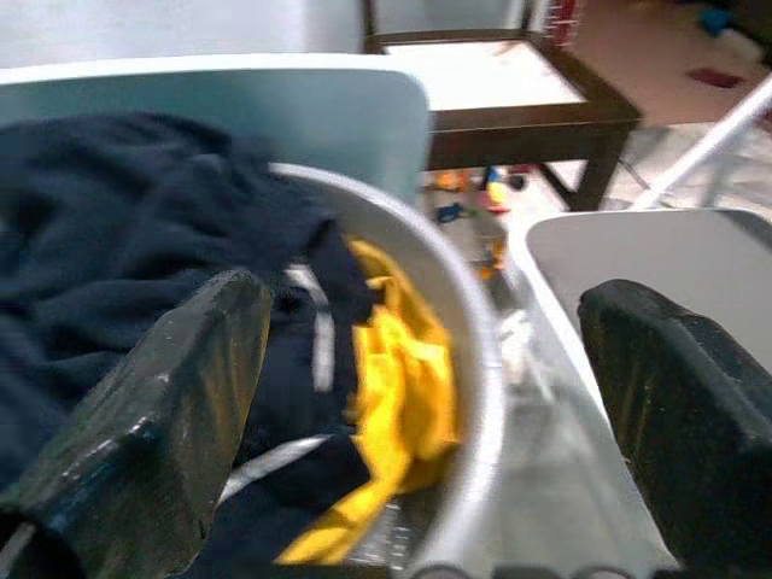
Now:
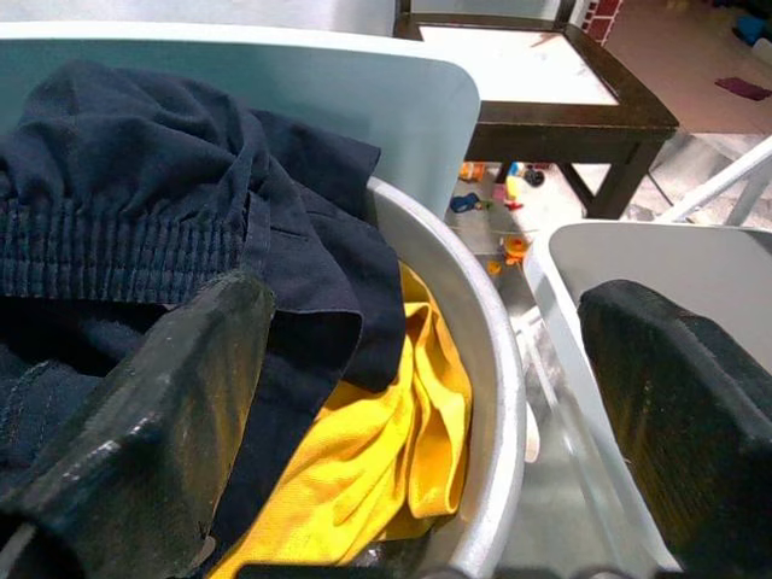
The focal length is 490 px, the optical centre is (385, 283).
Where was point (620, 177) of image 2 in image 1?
[594, 173]
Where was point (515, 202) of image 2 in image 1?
[500, 207]
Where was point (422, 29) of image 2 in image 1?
[390, 48]
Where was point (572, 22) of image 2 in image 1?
[535, 29]
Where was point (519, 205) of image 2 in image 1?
[504, 210]
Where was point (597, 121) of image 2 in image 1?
[565, 119]
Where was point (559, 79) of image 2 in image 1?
[525, 83]
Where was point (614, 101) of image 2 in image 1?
[580, 100]
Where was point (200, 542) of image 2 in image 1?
on the gripper
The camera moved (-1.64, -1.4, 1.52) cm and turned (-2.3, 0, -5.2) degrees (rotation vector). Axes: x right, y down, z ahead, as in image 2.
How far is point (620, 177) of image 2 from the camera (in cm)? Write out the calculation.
Same point in image 1: (594, 173)
Lens distortion: small
Without the rotation = (594, 173) rotated by (2.3, 0, 5.2) degrees = (606, 172)
Disparity in x = 606 - 620 = -14 px
Pixels from centre = 606 - 385 = 221 px
Depth = (focal length * move right - pixels from centre * move ahead) / disparity = (490 * (-1.64) - 221 * 1.52) / (-14) = (-803.6 - 335.92) / (-14) = -1139.52 / (-14) = 81.4 cm
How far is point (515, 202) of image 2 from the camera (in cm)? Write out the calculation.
Same point in image 1: (500, 207)
Lens distortion: small
Without the rotation = (500, 207) rotated by (2.3, 0, 5.2) degrees = (508, 198)
Disparity in x = 508 - 515 = -7 px, too small to triangulate
Estimated depth ≈ 122.8 cm
